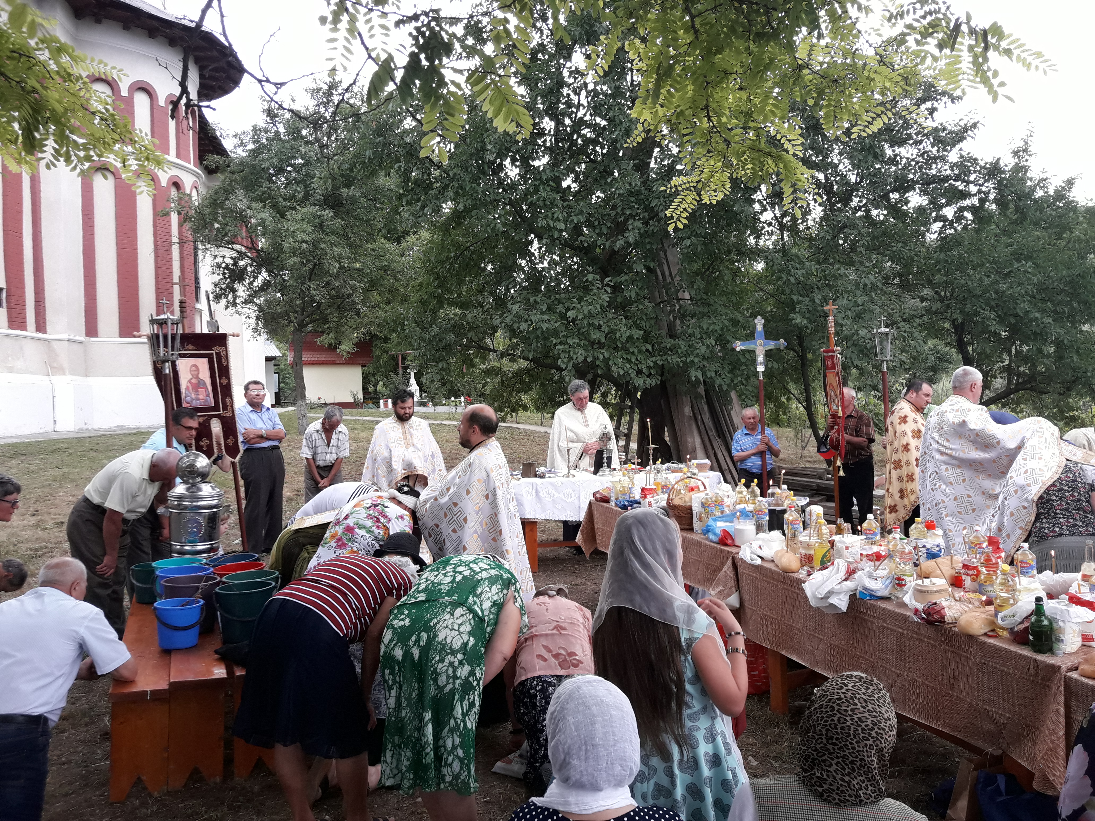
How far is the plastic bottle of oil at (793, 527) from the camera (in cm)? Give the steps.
Edges: (793, 499), (793, 553)
Real size ≈ 27.3 cm
Apparent size = 553 - 499 = 54 px
Focal length ≈ 880 px
Depth = focal length * real size / apparent size = 880 * 27.3 / 54 = 444.9 cm
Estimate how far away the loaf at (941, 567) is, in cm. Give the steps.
Edges: (918, 566), (955, 572)
Real size ≈ 15.2 cm
Apparent size = sqrt((955 - 918)^2 + (572 - 566)^2) = 37 px
Depth = focal length * real size / apparent size = 880 * 15.2 / 37 = 361.5 cm
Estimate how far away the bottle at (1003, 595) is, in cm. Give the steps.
Edges: (1005, 564), (1005, 636)
Real size ≈ 27.3 cm
Apparent size = 636 - 564 = 72 px
Depth = focal length * real size / apparent size = 880 * 27.3 / 72 = 333.7 cm
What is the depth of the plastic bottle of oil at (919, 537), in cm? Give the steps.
Edges: (920, 518), (921, 561)
Real size ≈ 19.6 cm
Apparent size = sqrt((921 - 920)^2 + (561 - 518)^2) = 43 px
Depth = focal length * real size / apparent size = 880 * 19.6 / 43 = 401.1 cm
